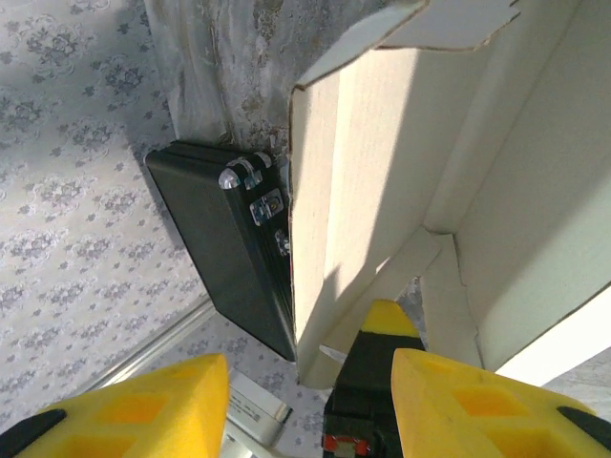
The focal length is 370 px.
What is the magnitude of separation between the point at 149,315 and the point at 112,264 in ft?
0.61

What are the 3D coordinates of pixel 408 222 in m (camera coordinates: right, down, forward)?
(0.067, -0.004, 0.246)

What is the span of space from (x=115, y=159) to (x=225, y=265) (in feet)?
0.75

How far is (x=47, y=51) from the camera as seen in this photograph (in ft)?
1.32

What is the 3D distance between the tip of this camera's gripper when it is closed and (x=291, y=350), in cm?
42.8

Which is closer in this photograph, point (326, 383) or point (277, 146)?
point (326, 383)

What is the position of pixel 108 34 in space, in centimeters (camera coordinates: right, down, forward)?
(-23.6, -23.1, 43.8)

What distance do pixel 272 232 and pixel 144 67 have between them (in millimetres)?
291

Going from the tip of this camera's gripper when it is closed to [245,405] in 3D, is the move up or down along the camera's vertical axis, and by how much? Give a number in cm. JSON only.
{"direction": "down", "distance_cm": 6.0}

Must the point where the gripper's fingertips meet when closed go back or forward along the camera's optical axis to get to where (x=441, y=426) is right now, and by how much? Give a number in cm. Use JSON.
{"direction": "back", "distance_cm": 3.1}

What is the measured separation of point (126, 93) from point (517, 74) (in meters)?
0.47

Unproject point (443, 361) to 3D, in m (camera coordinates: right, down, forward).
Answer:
(0.031, 0.030, 0.084)

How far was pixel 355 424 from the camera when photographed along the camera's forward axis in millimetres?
176

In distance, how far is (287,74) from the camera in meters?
0.32

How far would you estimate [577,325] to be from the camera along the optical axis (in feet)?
0.41

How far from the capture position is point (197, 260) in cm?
56.2

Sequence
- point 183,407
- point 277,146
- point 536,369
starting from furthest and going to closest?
point 277,146, point 536,369, point 183,407

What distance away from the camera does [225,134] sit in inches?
17.46

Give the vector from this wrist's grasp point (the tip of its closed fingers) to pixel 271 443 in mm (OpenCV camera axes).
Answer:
(-20, 78, 103)

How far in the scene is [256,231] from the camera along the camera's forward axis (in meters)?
0.40

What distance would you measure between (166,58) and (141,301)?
0.48 meters

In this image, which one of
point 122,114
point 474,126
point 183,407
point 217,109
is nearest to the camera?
point 183,407

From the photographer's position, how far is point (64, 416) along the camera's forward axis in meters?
0.06

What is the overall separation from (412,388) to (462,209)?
21.1 centimetres

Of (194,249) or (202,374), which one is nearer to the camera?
(202,374)

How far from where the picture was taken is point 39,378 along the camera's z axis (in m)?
0.64
